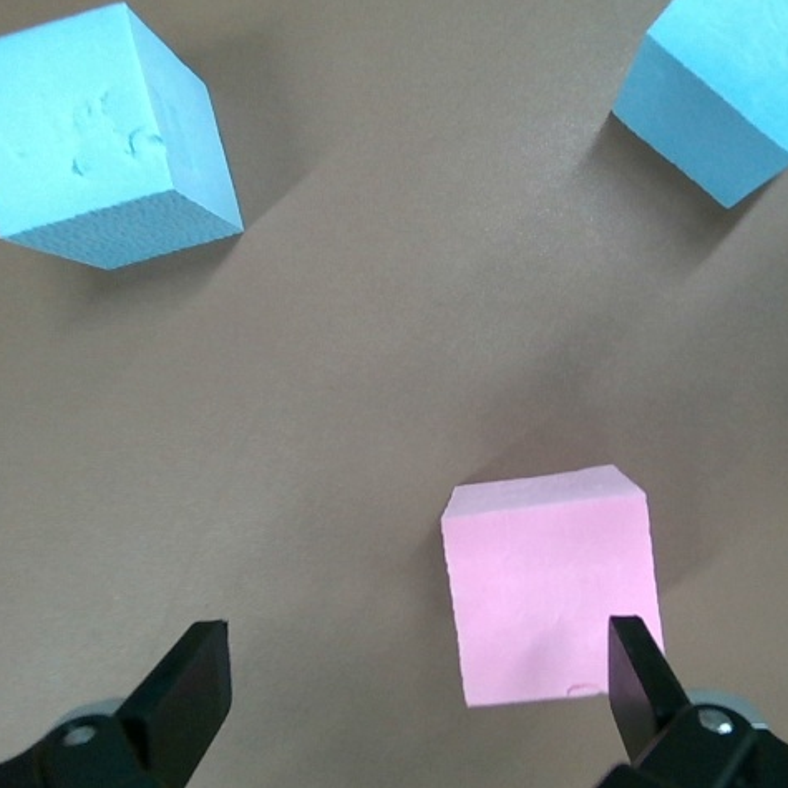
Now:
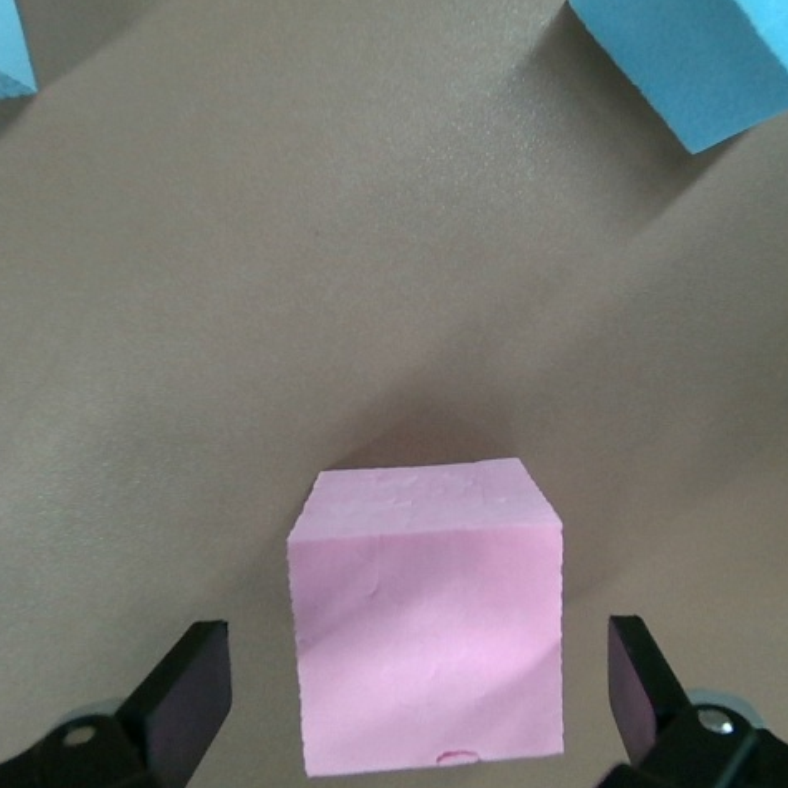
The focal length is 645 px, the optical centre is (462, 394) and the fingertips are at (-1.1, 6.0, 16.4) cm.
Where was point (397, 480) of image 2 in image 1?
[516, 485]
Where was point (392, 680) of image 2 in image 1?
[526, 626]
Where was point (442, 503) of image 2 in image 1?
[552, 492]
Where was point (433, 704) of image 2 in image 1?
[559, 645]
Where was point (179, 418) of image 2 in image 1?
[347, 453]
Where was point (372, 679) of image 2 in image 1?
[511, 625]
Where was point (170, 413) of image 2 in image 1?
[340, 449]
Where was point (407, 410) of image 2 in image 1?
[519, 432]
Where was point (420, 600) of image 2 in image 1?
[542, 561]
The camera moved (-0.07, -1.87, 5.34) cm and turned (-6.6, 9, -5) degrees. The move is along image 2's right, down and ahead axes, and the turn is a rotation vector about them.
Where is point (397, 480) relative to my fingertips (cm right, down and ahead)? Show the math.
In image 1: (516, 485)
Lens distortion: small
Without the rotation = (516, 485) rotated by (6.6, -9, 5) degrees = (410, 410)
Parallax in y = 410 − 480 = -70 px
Pixels from centre = 410 − 394 = 16 px
Depth = (focal length × move down − pixels from centre × move ahead) ÷ parallax = (645 × (-1.87) − 16 × 5.34) ÷ (-70) = (-1206.15 − 85.44) ÷ (-70) = -1291.59 ÷ (-70) = 18.5 cm
Right of the camera = (x − centre x) × depth ÷ focal length = (397 − 462) × 18.5 ÷ 645 = -1.9 cm
Down from the camera = (y − centre y) × depth ÷ focal length = (480 − 394) × 18.5 ÷ 645 = 2.5 cm
From the fingertips = (right, down, depth) − fingertips = (-1.9, 2.5, 18.5) − (-1.1, 6.0, 16.4) = (-0.8, -3.5, 2.1) cm
If I closed now, would that point be between the fingertips? no
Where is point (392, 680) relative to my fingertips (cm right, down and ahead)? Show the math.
In image 1: (526, 626)
Lens distortion: small
Without the rotation = (526, 626) rotated by (6.6, -9, 5) degrees = (407, 545)
Parallax in y = 545 − 680 = -135 px
Pixels from centre = 545 − 394 = 151 px
Depth = (focal length × move down − pixels from centre × move ahead) ÷ parallax = (645 × (-1.87) − 151 × 5.34) ÷ (-135) = (-1206.15 − 806.34) ÷ (-135) = -2012.49 ÷ (-135) = 14.9 cm
Right of the camera = (x − centre x) × depth ÷ focal length = (392 − 462) × 14.9 ÷ 645 = -1.6 cm
Down from the camera = (y − centre y) × depth ÷ focal length = (680 − 394) × 14.9 ÷ 645 = 6.6 cm
From the fingertips = (right, down, depth) − fingertips = (-1.6, 6.6, 14.9) − (-1.1, 6.0, 16.4) = (-0.5, 0.6, -1.5) cm
If I closed now, would that point be between the fingertips? yes
